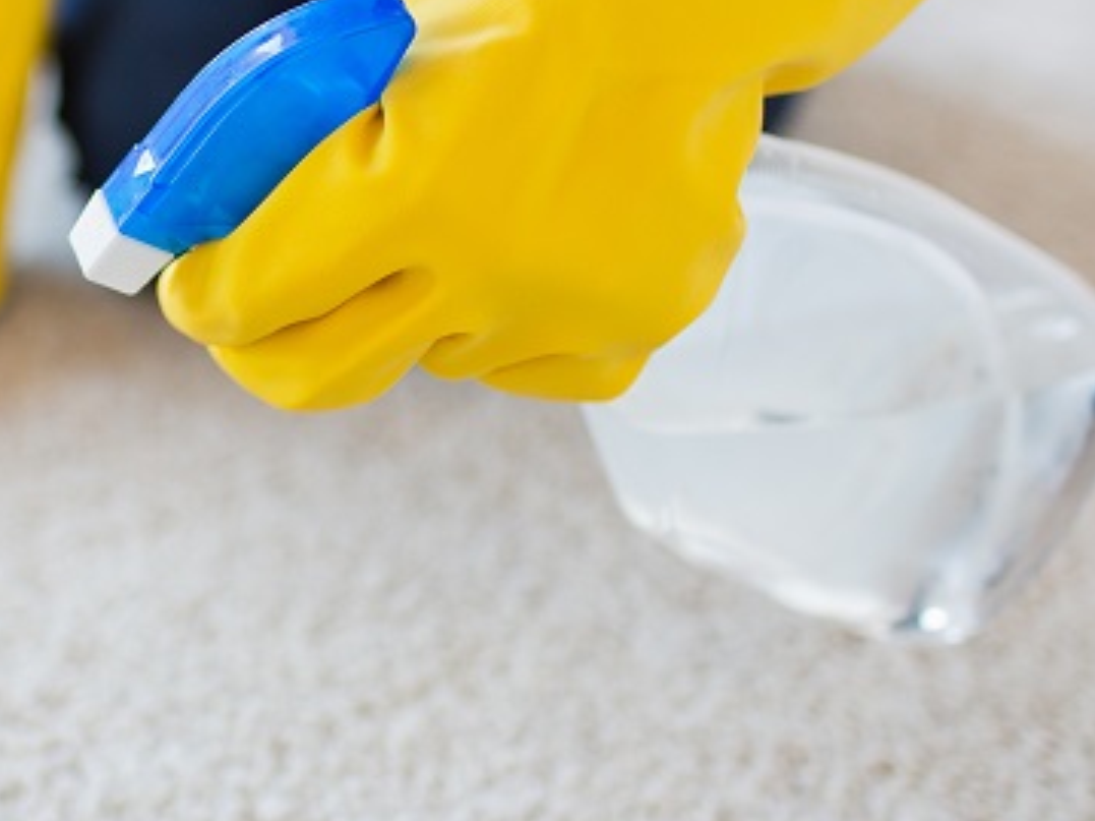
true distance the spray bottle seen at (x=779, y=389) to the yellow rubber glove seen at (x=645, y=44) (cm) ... 16.1
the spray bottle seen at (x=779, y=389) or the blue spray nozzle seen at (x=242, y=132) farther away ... spray bottle
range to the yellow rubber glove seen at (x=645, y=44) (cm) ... 57.8
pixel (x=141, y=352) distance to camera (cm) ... 87.5
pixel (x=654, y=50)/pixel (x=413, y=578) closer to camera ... pixel (x=654, y=50)
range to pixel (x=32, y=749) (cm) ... 70.7
